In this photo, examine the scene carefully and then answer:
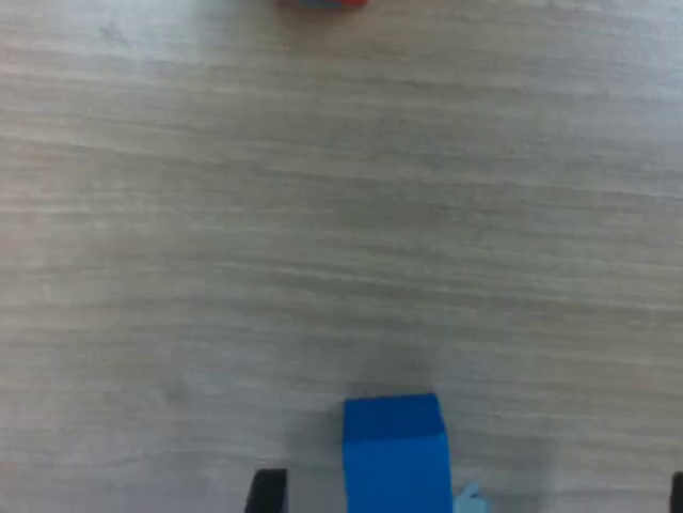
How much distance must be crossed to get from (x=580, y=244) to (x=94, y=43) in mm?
133

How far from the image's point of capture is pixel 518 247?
0.171 m

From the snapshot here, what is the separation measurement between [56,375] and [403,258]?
102mm

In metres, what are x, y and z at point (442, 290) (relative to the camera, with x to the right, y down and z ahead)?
(0.027, 0.008, 0.174)

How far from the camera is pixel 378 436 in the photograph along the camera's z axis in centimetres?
15.7

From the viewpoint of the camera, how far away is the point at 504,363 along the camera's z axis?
178mm

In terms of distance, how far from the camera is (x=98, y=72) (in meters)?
0.165

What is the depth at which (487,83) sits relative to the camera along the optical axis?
163mm

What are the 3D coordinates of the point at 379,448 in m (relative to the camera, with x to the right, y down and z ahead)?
(0.009, 0.045, 0.155)

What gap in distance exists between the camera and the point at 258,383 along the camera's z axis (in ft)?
0.595

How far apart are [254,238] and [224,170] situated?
0.019 metres

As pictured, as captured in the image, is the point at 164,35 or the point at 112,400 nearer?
the point at 164,35

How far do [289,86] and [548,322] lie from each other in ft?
0.301

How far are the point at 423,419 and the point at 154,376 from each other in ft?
0.246

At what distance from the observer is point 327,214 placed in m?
0.171

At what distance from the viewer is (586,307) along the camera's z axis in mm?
174

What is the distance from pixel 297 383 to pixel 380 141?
70 mm

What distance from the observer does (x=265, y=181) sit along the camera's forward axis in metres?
0.170

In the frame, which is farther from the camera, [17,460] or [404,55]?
[17,460]

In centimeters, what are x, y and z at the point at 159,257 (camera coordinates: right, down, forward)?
(-4.8, 0.0, 17.5)
